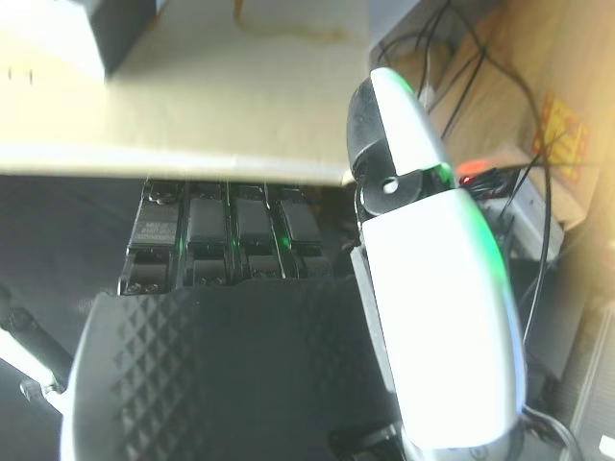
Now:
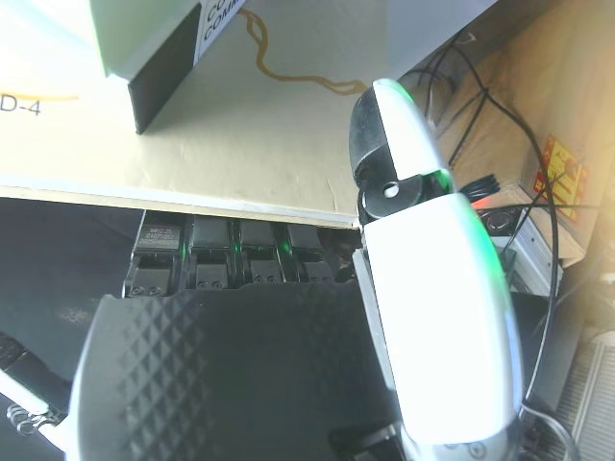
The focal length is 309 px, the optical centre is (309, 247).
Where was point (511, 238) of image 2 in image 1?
[509, 200]
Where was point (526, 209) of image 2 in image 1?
[524, 170]
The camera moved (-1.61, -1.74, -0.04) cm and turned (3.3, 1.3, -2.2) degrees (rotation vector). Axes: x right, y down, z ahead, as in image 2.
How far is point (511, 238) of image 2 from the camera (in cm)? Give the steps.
Same point in image 1: (509, 200)
Lens distortion: too large to triangulate
Estimated depth ≈ 41.0 cm
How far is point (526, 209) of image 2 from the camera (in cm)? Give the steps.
Same point in image 1: (524, 170)
Lens distortion: too large to triangulate
Estimated depth ≈ 40.9 cm
